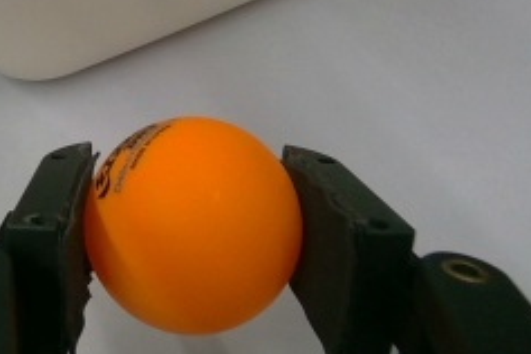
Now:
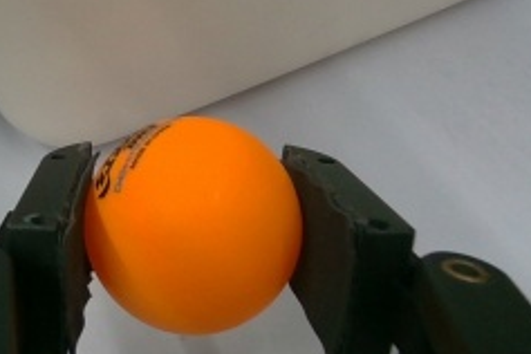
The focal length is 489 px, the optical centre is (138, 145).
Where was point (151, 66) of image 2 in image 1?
out of view
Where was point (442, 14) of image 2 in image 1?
out of view
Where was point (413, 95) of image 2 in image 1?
[352, 25]
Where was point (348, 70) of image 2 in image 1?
[294, 6]
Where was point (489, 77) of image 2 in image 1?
[421, 7]
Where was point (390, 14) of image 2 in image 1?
out of view
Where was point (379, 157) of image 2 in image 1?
[321, 80]
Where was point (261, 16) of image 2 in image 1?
out of view
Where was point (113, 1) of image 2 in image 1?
out of view
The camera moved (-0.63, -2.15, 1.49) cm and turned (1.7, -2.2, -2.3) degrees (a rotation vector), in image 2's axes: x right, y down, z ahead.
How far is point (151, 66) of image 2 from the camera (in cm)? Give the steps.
Match in image 1: out of view, so can't triangulate
Depth ≈ 15.4 cm
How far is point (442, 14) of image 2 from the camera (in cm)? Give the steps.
Match in image 1: out of view, so can't triangulate
Depth ≈ 21.2 cm
